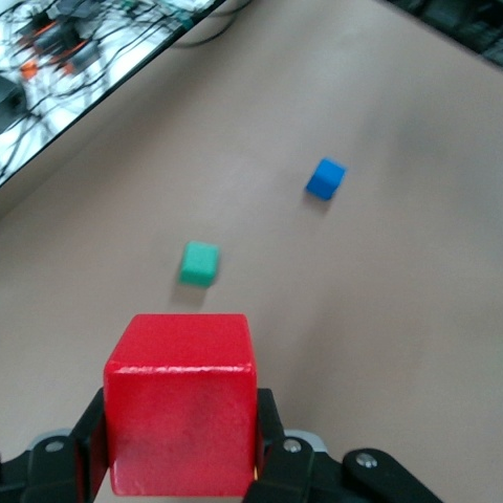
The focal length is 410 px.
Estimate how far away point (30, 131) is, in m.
0.73
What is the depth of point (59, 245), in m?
0.63
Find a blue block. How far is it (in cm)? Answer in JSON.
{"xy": [328, 175], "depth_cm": 75.2}
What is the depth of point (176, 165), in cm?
75.5
